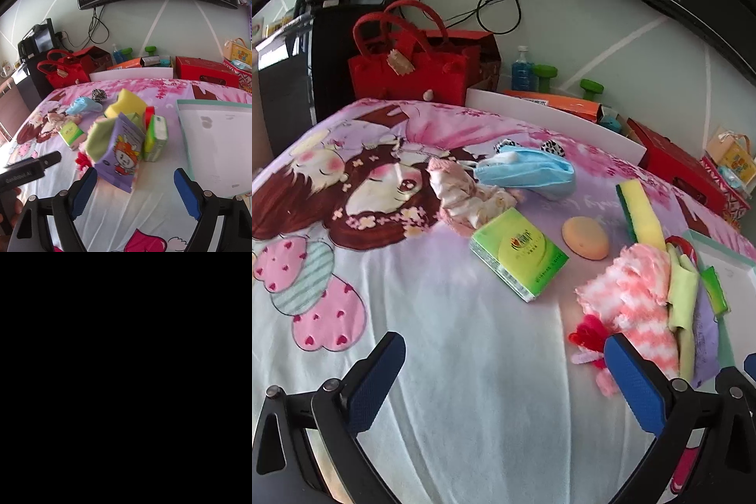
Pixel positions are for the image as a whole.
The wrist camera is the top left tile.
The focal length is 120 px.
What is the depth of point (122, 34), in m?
0.57
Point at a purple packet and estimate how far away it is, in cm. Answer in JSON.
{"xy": [122, 152], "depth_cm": 15.0}
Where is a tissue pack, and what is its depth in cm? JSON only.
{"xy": [156, 139], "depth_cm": 15.8}
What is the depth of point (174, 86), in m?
0.38
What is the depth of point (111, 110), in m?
0.21
